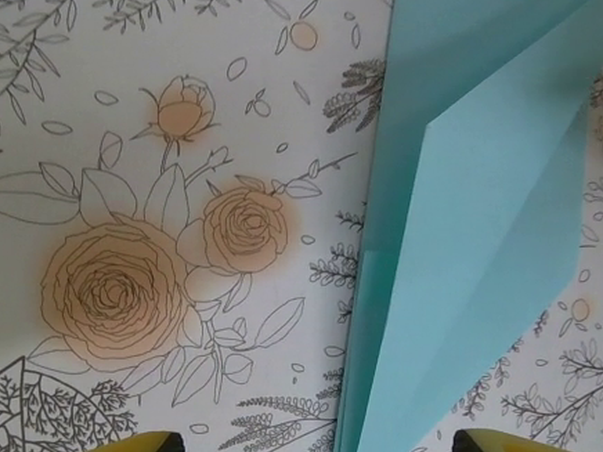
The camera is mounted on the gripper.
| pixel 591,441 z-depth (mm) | 208 |
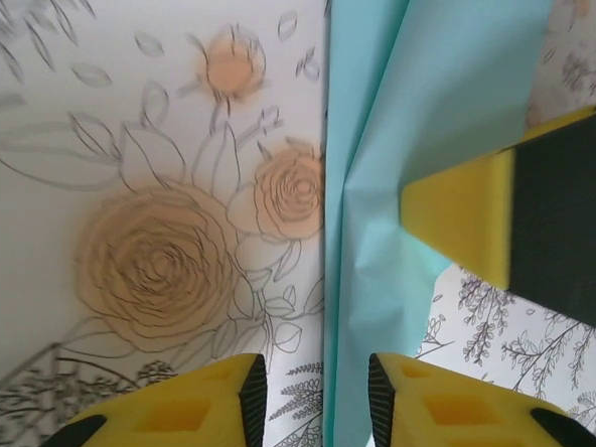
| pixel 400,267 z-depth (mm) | 115 |
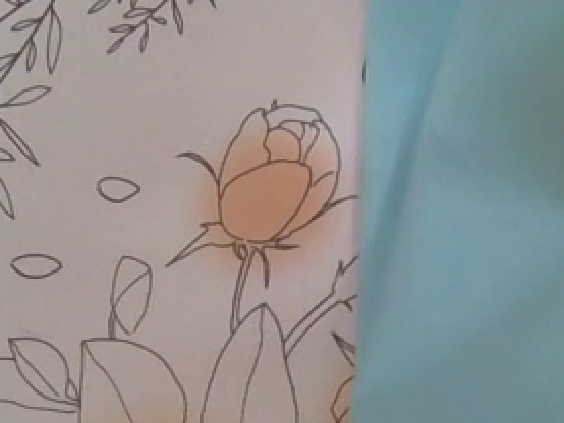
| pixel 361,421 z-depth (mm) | 93 |
